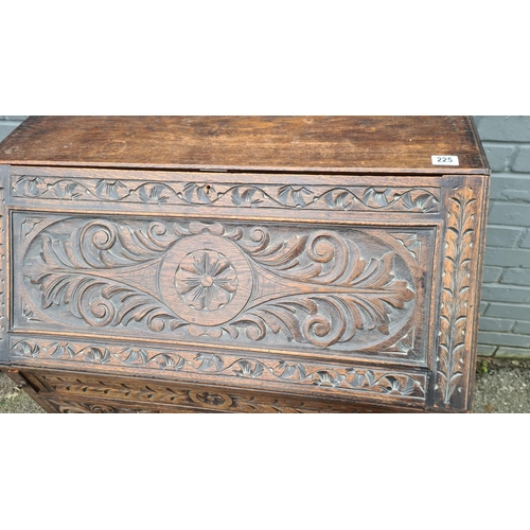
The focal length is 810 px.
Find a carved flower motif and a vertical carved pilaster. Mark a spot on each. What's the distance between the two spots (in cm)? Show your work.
Carved flower motif: pixel (206, 280), depth: about 134.5 cm
Vertical carved pilaster: pixel (458, 296), depth: about 127.1 cm
Gap in the image plane: about 40.3 cm
Depth gap = 134.5 - 127.1 = 7.4 cm
Straight-line distance = sqrt(gap in the image plane^2 + depth gap^2) = sqrt(40.3^2 + 7.4^2) = 41.0 cm
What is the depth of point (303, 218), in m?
1.301
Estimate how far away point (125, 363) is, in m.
1.373
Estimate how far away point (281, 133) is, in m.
1.382
